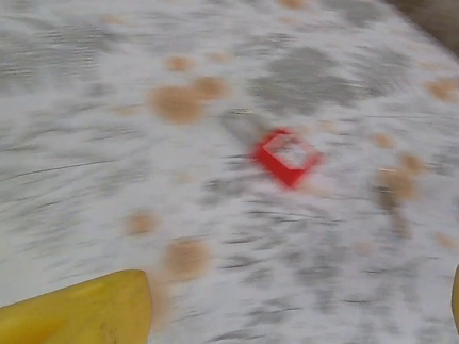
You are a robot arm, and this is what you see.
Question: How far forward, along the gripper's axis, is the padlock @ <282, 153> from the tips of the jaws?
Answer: Approximately 0.230 metres

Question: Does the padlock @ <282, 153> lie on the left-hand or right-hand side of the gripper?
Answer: Left

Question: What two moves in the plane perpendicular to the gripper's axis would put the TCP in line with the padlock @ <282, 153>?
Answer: Left: 0.010 metres, down: 0.090 metres

